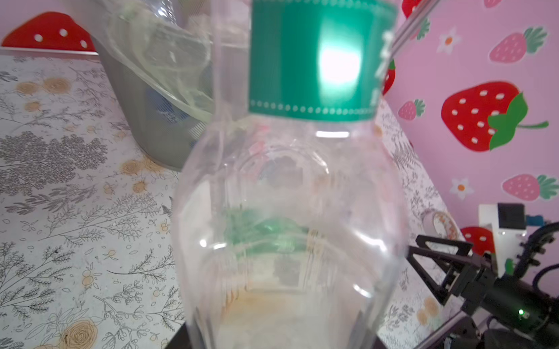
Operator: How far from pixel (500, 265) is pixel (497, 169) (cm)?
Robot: 44.1 cm
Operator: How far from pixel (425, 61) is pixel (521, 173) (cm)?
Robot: 39.4 cm
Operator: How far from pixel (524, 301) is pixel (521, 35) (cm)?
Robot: 57.9 cm
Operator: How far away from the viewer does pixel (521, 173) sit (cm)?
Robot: 57.1 cm
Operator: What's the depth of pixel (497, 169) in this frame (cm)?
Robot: 61.0 cm
